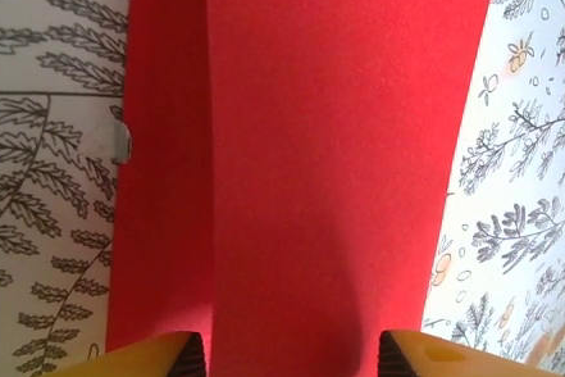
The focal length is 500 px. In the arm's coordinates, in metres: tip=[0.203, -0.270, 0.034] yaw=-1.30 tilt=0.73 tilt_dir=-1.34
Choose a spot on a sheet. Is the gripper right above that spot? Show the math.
Sheet: at (329, 117)
Going straight down, the gripper lands at: (258, 323)
Error right in the picture: about 0.021 m
Error up in the picture: about 0.038 m
Picture right, in the arm's axes = (cos(yaw), sin(yaw)) = (cos(-1.30), sin(-1.30)) = (0.267, -0.964)
Picture up, in the arm's axes = (-sin(yaw), cos(yaw)) = (0.964, 0.267)
Move = error right * picture right + error up * picture up = 0.021 * (0.267, -0.964) + 0.038 * (0.964, 0.267) = (0.042, -0.010) m
New position = tip + move = (0.203, -0.270) + (0.042, -0.010) = (0.245, -0.280) m
Length of the move = sqrt(0.042^2 + (-0.010)^2) = 0.043 m
Lined up (within 0.02 m)? 0.043 >= 0.02, so no
